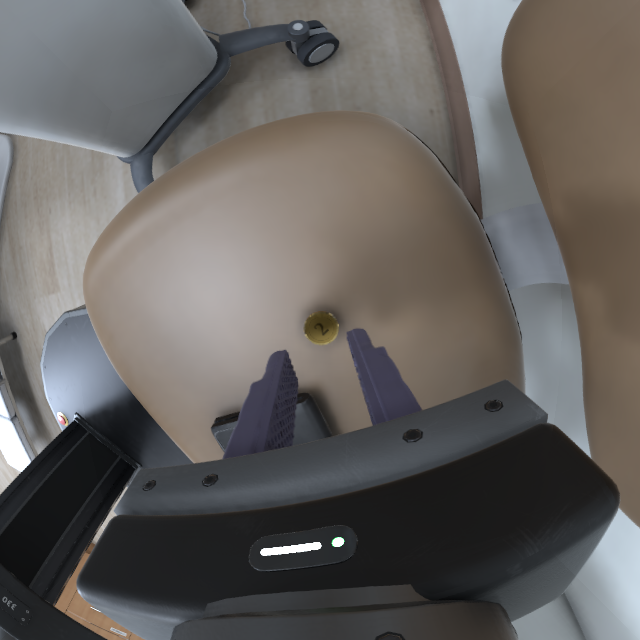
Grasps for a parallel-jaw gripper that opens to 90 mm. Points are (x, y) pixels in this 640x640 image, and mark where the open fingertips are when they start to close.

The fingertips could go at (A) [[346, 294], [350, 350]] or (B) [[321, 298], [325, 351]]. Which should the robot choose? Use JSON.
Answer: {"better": "B", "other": "slips"}

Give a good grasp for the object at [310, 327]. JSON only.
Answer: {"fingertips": [[288, 326], [353, 325]]}

